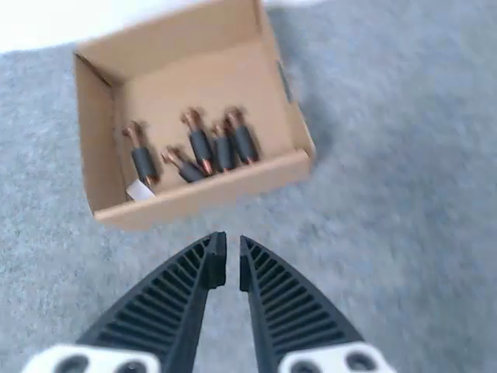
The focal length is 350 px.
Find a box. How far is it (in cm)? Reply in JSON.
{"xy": [207, 56], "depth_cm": 39.9}
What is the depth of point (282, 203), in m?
0.34
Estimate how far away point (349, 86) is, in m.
0.37
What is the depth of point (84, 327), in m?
0.34
